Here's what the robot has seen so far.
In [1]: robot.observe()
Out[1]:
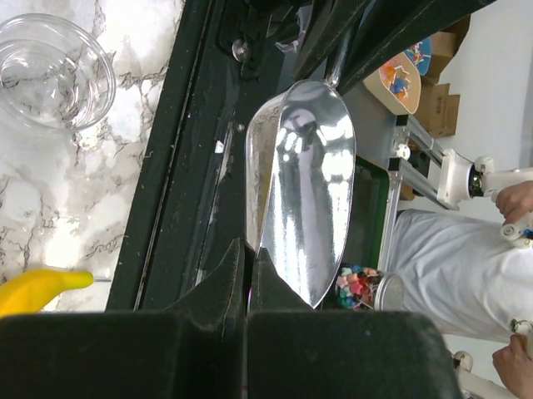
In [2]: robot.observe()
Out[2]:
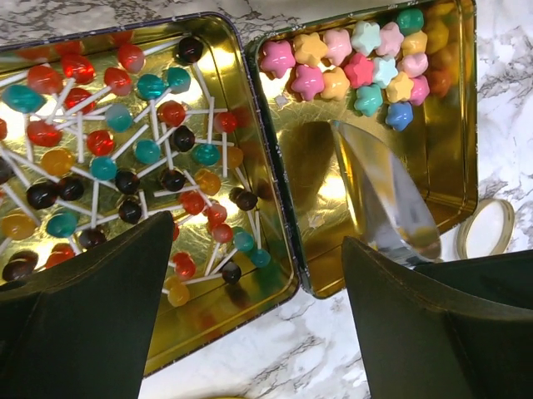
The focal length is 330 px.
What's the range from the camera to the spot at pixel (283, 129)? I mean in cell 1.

Approximately 15.7 centimetres.

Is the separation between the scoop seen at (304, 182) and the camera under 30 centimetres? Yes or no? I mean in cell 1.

Yes

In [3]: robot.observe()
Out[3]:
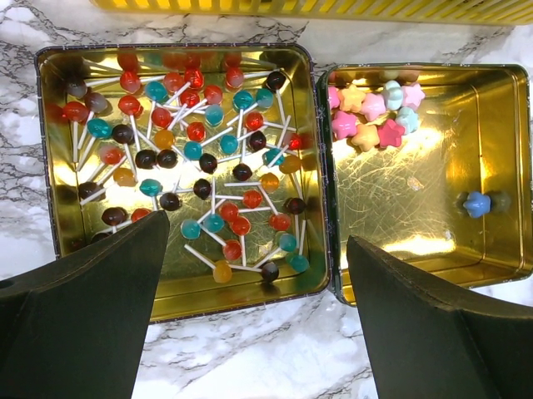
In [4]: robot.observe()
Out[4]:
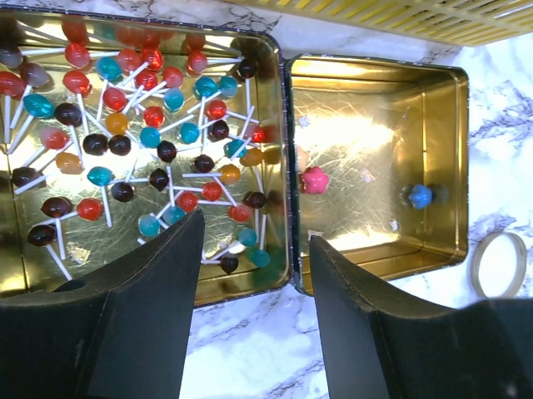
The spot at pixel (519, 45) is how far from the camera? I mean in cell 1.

The spot at pixel (519, 45) sits about 201.7 centimetres away.

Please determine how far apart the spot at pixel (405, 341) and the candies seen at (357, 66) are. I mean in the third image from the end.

Roughly 20.2 centimetres.

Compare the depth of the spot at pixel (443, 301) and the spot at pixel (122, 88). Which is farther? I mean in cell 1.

The spot at pixel (443, 301), it's more distant.

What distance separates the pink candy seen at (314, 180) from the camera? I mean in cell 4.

I'd say 27.1 centimetres.

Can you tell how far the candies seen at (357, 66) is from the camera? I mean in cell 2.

I'd estimate 23.1 centimetres.

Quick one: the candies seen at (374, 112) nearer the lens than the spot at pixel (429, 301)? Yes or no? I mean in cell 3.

No

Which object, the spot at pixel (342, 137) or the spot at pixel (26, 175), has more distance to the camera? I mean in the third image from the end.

I'd go with the spot at pixel (342, 137).

